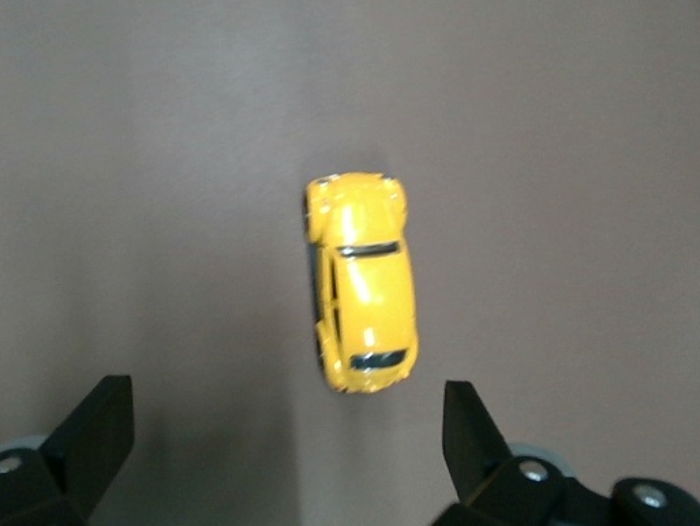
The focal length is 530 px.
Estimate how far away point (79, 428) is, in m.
0.12
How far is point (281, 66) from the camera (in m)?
0.27
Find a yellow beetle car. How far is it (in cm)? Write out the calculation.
Position in the image: (352, 211)
Endpoints: (352, 172), (371, 392)
Apparent size = sqrt((371 - 352)^2 + (392 - 172)^2) = 221 px
Real size: about 10.1 cm
Distance from the camera = focal length * real size / apparent size = 530 * 10.1 / 221 = 24.2 cm
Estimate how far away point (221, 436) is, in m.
0.25
